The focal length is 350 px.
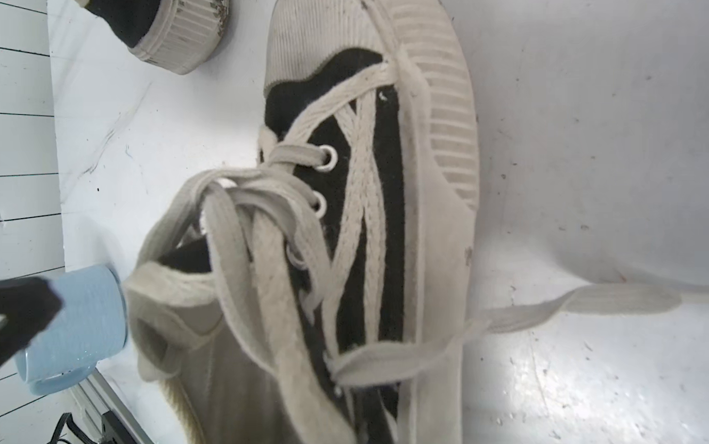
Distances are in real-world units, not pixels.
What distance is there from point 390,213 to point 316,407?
56mm

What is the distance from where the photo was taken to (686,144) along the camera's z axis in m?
0.104

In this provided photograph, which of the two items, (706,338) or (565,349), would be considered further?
(565,349)

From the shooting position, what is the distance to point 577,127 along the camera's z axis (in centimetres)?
11.9

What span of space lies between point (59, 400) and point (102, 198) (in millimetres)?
383

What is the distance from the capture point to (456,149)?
113 mm

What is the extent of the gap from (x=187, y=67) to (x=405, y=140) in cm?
18.8

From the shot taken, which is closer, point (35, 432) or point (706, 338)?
point (706, 338)

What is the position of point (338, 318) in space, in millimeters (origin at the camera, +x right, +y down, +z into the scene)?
(-5, 26, 105)

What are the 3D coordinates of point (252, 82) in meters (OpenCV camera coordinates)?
(-0.066, -0.084, 0.217)

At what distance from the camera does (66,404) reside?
1.925 ft

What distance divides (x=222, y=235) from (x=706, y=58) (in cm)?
14.4

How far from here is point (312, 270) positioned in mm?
100

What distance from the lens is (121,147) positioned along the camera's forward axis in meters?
0.356

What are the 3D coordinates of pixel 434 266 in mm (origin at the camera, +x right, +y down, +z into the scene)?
(26, 13, 112)

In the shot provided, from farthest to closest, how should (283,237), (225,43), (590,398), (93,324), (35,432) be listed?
(35,432) > (93,324) > (225,43) > (590,398) > (283,237)

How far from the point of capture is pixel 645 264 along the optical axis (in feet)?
0.377

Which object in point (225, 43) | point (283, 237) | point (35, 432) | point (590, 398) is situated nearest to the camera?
point (283, 237)

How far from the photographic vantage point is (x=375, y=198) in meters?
0.111

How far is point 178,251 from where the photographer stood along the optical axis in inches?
4.16

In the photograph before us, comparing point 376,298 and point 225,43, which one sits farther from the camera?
point 225,43

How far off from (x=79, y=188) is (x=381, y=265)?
51.3 centimetres

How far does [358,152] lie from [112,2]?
7.12 inches
